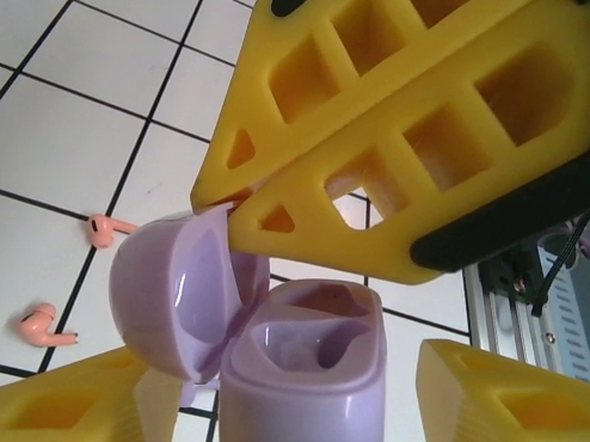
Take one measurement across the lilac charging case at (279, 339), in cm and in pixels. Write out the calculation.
Physical size ≈ 3.6 cm
Endpoints: (123, 339), (383, 339)
Size in the image = 383 - 123 = 260 px
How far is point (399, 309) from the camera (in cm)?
37.5
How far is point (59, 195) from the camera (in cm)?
31.3
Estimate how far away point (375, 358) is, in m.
0.062
